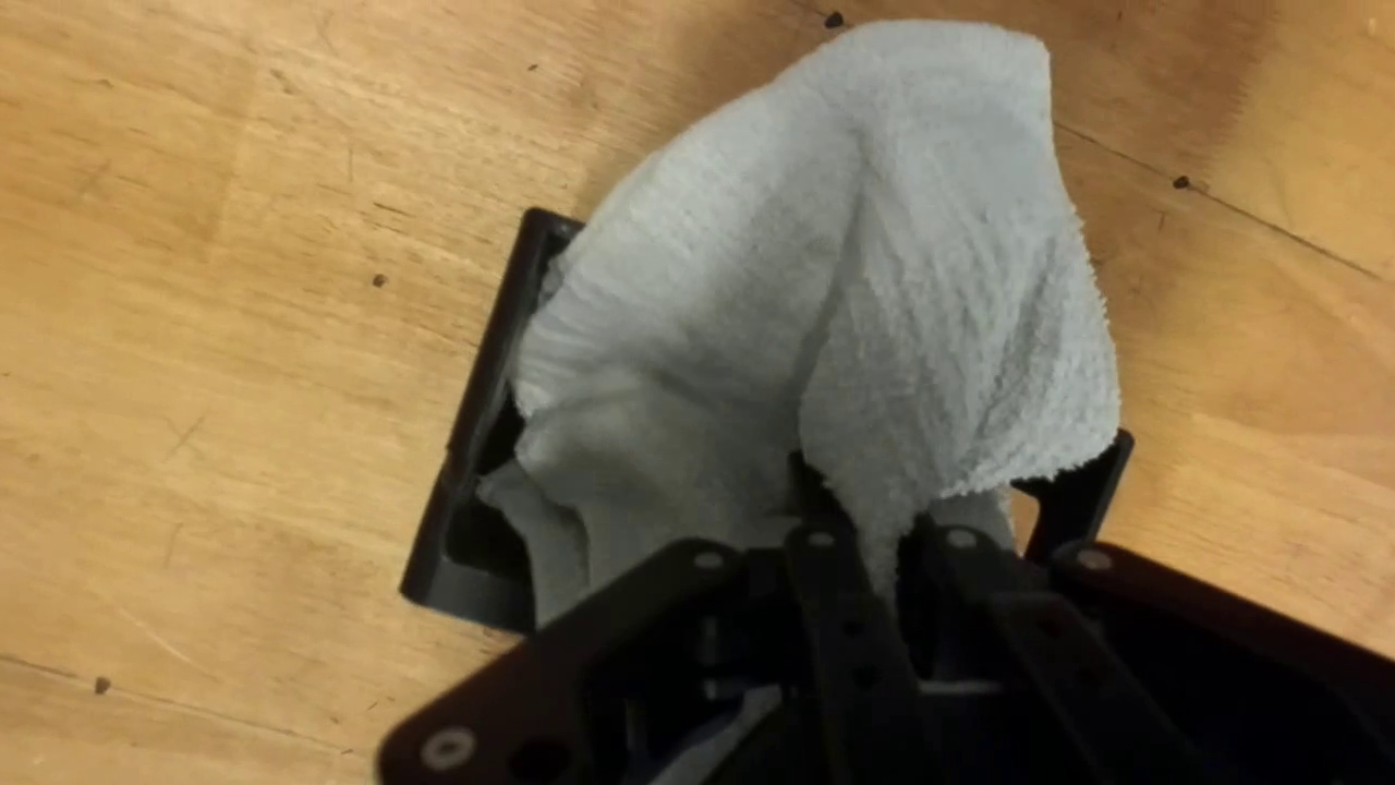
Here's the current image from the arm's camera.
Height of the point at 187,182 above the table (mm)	0
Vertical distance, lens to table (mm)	285
